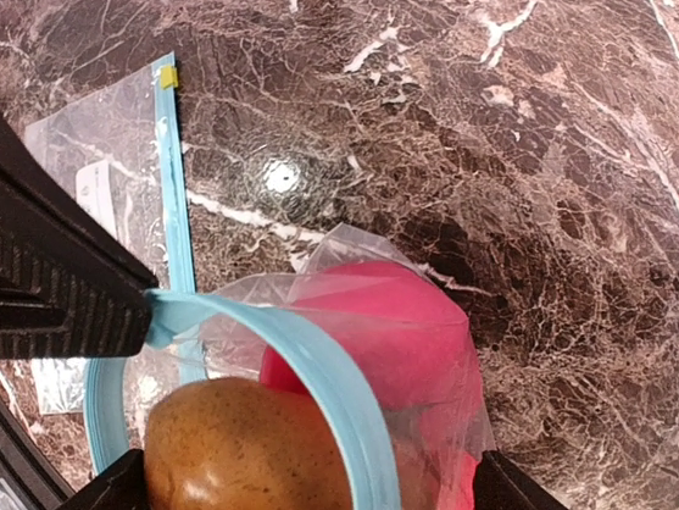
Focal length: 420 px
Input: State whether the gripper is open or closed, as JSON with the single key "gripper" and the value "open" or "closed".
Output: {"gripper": "open"}
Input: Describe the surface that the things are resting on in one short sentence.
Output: They are on a shiny brown marble-look surface with white veins.
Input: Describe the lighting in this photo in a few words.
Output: Bright, with a glare spot
Input: I need to know which is nearer the camera, point (x=439, y=71) or the zipper at (x=337, y=394).
Output: zipper at (x=337, y=394)
